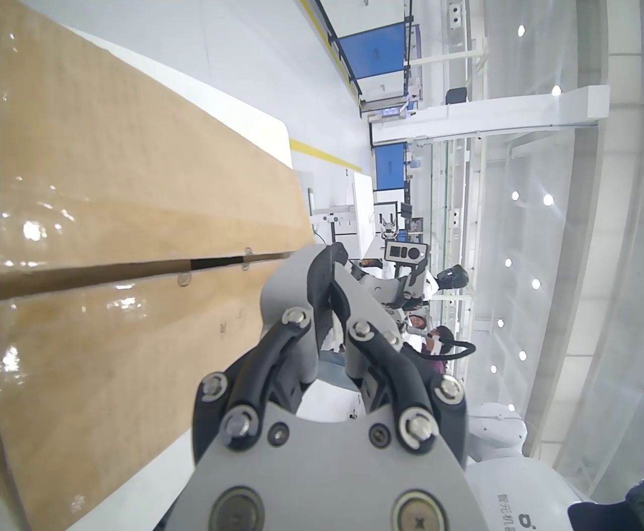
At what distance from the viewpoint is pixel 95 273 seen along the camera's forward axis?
0.106 meters

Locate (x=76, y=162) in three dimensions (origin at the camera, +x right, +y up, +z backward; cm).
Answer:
(-11.3, 4.6, -9.9)

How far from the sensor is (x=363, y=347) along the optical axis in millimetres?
83

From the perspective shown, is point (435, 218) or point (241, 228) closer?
point (241, 228)

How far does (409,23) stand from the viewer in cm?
289.3

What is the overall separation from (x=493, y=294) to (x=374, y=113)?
17.396 feet

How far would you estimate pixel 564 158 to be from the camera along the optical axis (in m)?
3.866

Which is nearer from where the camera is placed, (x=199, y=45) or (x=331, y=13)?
(x=199, y=45)

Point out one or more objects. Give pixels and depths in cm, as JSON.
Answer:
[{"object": "box", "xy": [126, 176], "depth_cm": 12.0}, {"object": "white bench", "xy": [241, 110], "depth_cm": 46.8}]

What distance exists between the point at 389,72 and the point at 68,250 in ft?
17.336

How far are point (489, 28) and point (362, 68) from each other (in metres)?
2.718

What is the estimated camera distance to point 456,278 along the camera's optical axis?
193.3 centimetres

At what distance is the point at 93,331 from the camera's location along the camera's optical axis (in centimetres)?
10.5

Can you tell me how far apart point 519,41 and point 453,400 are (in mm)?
6480

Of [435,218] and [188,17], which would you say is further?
[435,218]

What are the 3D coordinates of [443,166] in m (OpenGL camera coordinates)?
(2.884, 2.497, -5.974)

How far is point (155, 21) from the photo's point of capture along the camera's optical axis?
903mm

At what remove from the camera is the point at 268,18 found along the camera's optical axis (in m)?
1.744
